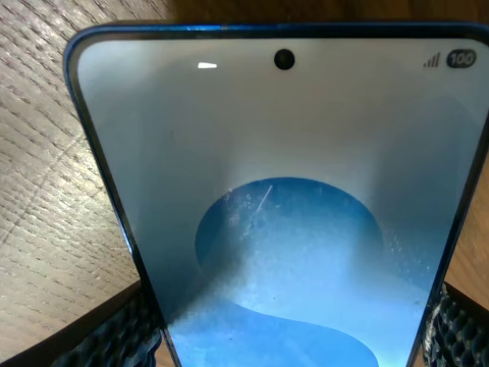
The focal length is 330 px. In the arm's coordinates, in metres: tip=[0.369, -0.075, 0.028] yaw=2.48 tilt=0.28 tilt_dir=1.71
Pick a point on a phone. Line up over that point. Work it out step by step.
Phone: at (290, 138)
Spot straight below the gripper: (291, 301)
Error right in the picture ~ 0.000 m
Error up in the picture ~ 0.053 m
Picture right, in the arm's axes = (cos(yaw), sin(yaw)) = (cos(2.48), sin(2.48)) = (-0.789, 0.614)
Picture up, in the arm's axes = (-sin(yaw), cos(yaw)) = (-0.614, -0.789)
Move = error right * picture right + error up * picture up = 0.000 * (-0.789, 0.614) + 0.053 * (-0.614, -0.789) = (-0.033, -0.042) m
Goal = tip + move = (0.369, -0.075) + (-0.033, -0.042) = (0.336, -0.117) m
Distance to move = sqrt((-0.033)**2 + (-0.042)**2) = 0.053 m
Already lined up (within 0.02 m)? 0.053 >= 0.02, so no
